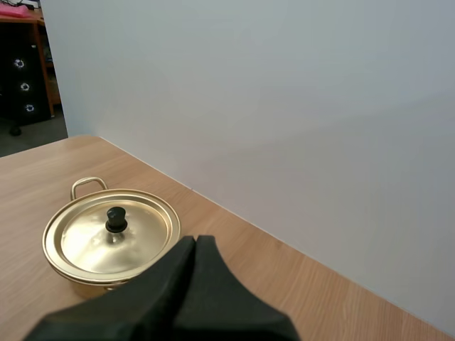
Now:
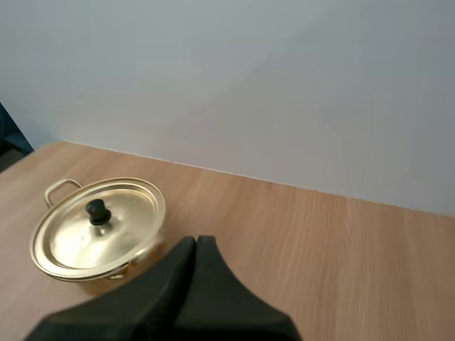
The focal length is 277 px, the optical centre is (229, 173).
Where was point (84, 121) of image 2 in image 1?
[125, 126]
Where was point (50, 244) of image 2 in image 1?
[62, 235]
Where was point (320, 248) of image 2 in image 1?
[312, 325]
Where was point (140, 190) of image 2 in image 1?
[159, 210]
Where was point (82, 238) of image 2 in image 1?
[92, 239]
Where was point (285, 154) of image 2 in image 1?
[303, 220]
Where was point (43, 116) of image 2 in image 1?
[89, 109]
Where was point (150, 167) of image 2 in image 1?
[170, 188]
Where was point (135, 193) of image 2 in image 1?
[154, 212]
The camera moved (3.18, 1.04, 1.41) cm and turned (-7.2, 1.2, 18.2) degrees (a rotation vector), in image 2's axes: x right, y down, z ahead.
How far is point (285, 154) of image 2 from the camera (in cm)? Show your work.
Same point in image 1: (303, 220)
Lens distortion: small
Without the rotation = (303, 220) rotated by (7.2, -1.2, -18.2) degrees = (302, 161)
Parallax in x = 302 − 285 = 17 px
Pixels from centre = 302 − 229 = 73 px
Depth = (focal length × move right − pixels from centre × move ahead) ÷ parallax = (277 × 3.18 − 73 × 1.41) ÷ 17 = (880.86 − 102.93) ÷ 17 = 777.93 ÷ 17 = 45.8 cm
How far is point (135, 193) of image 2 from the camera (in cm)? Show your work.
Same point in image 1: (154, 212)
Lens distortion: small
Without the rotation = (154, 212) rotated by (7.2, -1.2, -18.2) degrees = (159, 200)
Parallax in x = 159 − 135 = 24 px
Pixels from centre = 159 − 229 = -70 px
Depth = (focal length × move right − pixels from centre × move ahead) ÷ parallax = (277 × 3.18 − (-70) × 1.41) ÷ 24 = (880.86 − (-98.7)) ÷ 24 = 979.56 ÷ 24 = 40.8 cm
